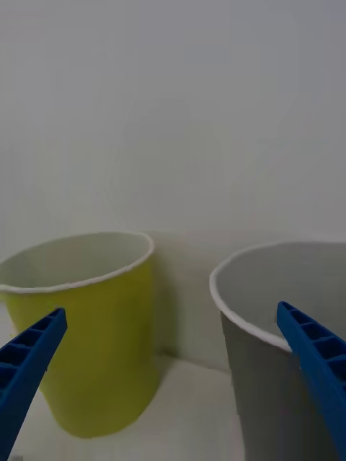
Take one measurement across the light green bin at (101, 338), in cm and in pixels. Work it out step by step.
Actual span ≈ 28.3 cm
Edge pixels: (61, 239), (140, 414)
Span in the image = √((140 - 61)² + (414 - 239)²) = 192 px
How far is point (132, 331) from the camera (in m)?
0.35
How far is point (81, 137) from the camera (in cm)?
44.5
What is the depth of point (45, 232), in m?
0.57
